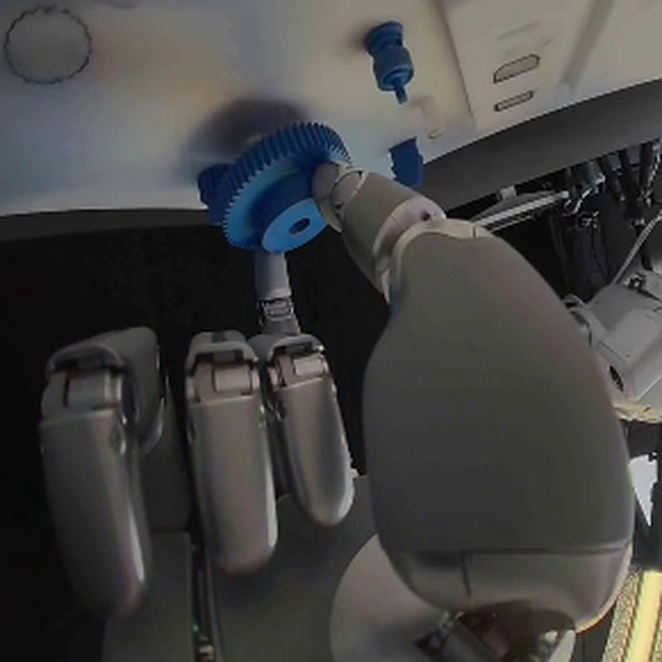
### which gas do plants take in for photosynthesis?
Carbon dioxide

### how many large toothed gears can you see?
Just one

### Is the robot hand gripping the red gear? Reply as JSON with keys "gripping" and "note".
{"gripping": true, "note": "the gear is blue, not red"}

### please estimate depth for point [176, 205]
About 16.7cm.

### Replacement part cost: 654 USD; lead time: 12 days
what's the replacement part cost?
654 USD

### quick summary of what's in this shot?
A grey robotic hand is holding a blue toothed gear by a pale surface that has a few smaller blue parts on it, with cables and equipment off to the right.

